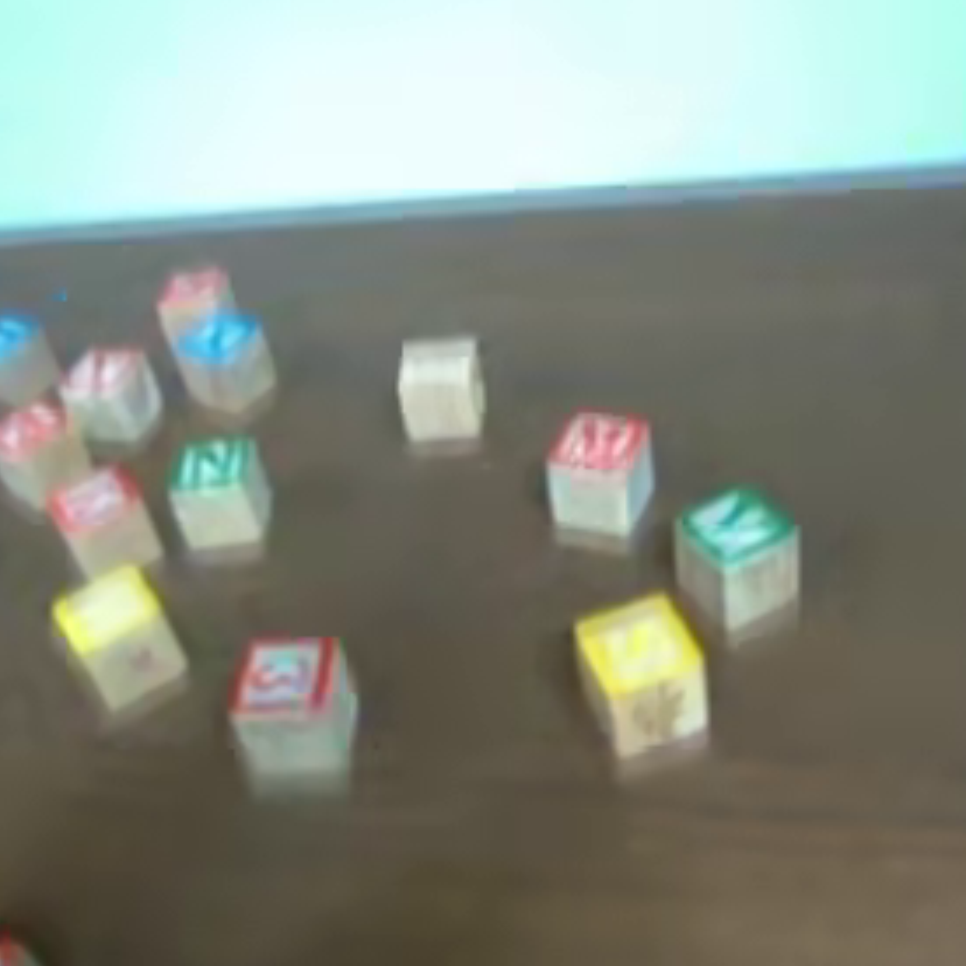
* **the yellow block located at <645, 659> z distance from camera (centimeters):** 34
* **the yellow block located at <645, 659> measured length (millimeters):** 51
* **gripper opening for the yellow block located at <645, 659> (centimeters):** 3
